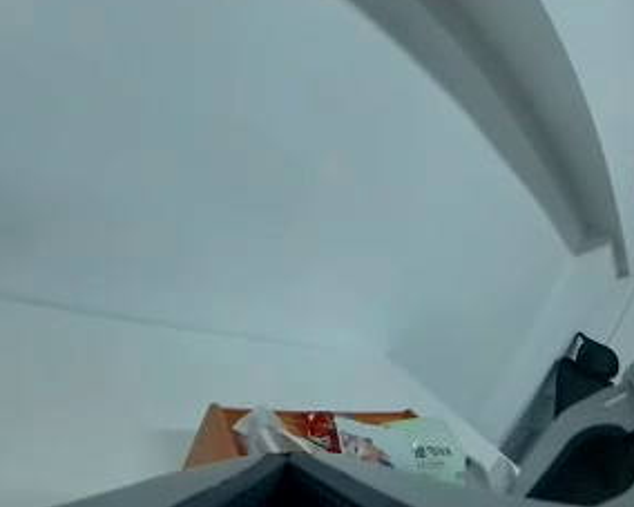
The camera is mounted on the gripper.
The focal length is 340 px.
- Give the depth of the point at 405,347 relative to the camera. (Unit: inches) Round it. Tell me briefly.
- Somewhere near 32 in.
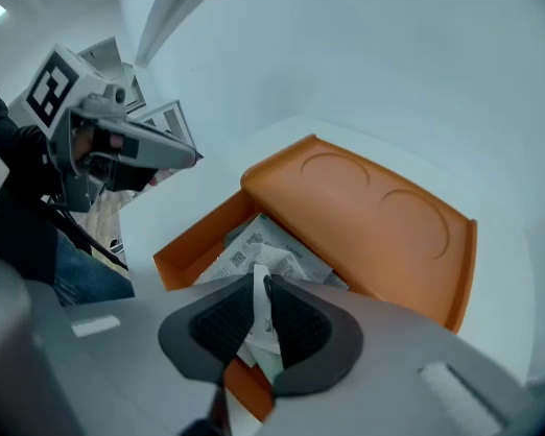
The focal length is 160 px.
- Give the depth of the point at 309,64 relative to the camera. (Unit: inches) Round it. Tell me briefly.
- Somewhere near 13 in.
